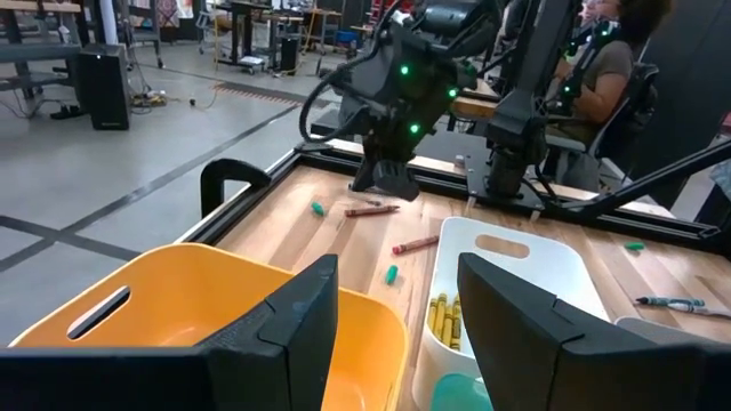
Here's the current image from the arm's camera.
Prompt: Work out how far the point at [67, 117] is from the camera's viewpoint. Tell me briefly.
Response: Around 3.06 metres.

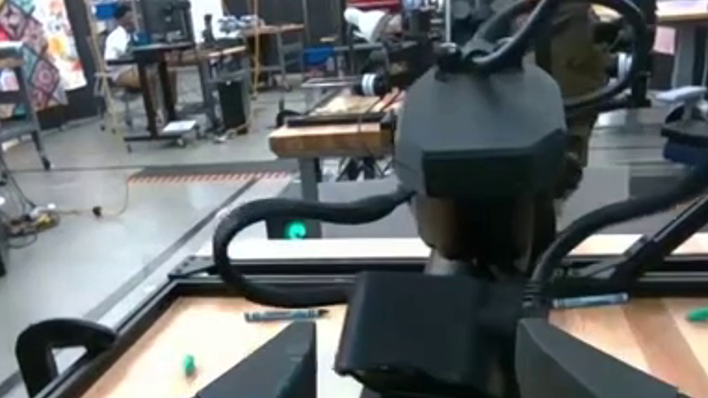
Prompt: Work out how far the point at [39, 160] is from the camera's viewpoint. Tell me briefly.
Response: Around 5.31 metres.

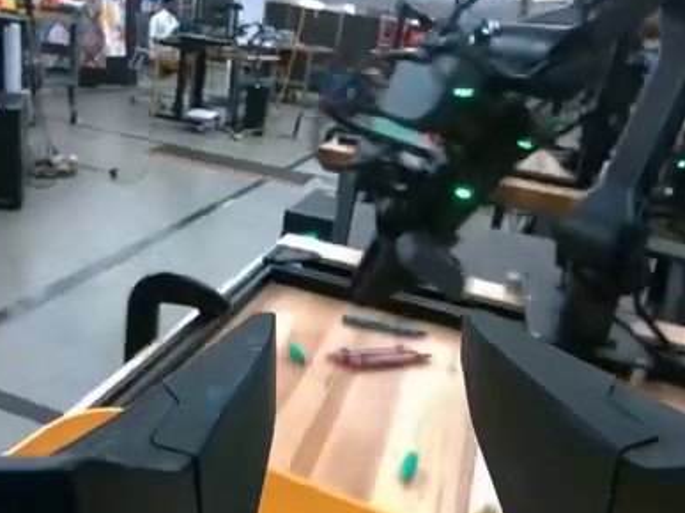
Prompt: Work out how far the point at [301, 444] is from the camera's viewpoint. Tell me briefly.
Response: Around 0.43 metres.

